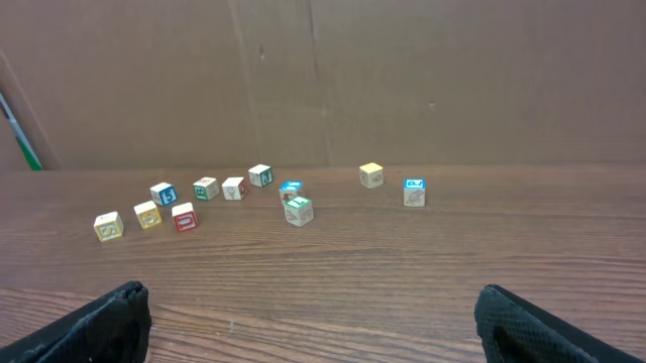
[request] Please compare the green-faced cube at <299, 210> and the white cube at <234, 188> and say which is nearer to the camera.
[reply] green-faced cube
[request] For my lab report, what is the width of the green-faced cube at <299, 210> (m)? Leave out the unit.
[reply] 0.039
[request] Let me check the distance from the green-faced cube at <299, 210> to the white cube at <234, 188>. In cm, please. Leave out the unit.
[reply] 15.4
